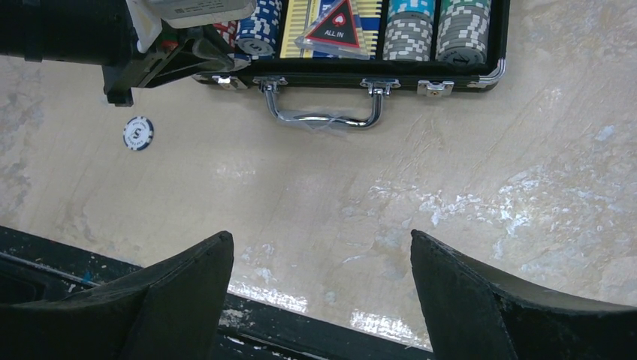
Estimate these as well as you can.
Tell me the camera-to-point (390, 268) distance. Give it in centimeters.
About 29 cm.
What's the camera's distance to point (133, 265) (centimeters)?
About 36 cm.
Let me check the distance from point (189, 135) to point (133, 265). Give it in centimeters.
About 16 cm.
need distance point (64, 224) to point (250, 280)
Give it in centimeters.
About 25 cm.
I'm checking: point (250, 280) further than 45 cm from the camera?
No.
